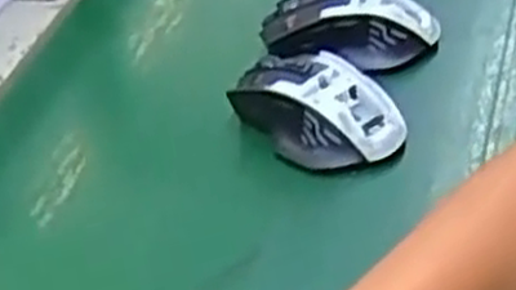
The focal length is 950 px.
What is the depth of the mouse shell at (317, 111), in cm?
57.4
